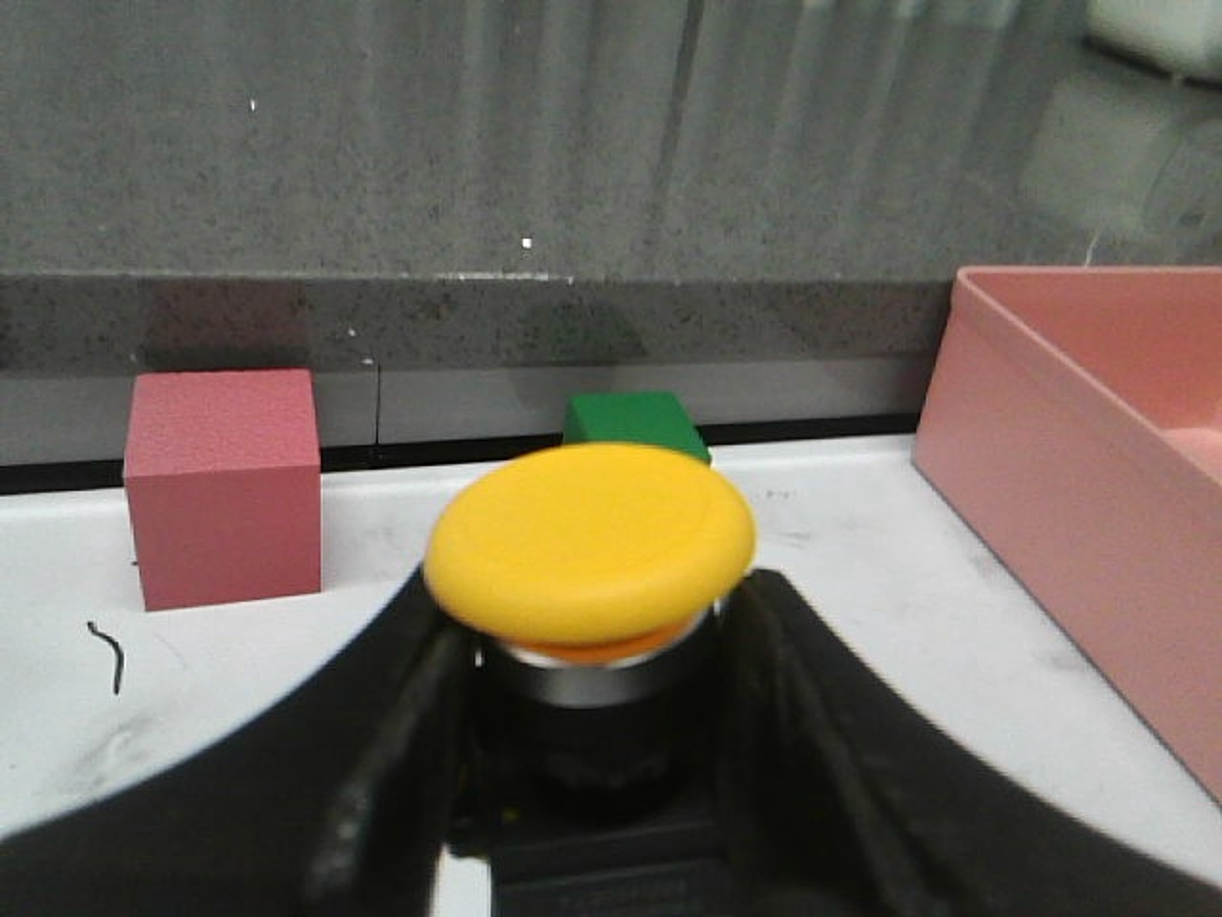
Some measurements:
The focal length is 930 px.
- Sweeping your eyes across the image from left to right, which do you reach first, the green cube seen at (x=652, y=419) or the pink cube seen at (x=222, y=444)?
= the pink cube
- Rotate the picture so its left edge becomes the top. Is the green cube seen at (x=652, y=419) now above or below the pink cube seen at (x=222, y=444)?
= below
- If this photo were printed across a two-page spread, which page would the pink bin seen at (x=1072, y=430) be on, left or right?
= right
